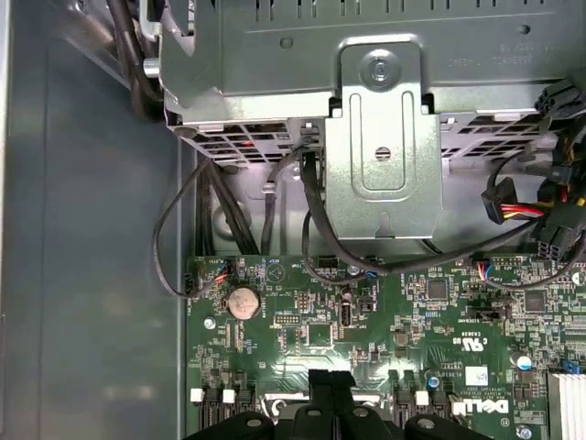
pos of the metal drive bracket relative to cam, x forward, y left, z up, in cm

[15.2, -3.7, 3.3]

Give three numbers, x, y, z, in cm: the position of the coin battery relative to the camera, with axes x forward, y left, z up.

[23.2, 3.2, -4.9]

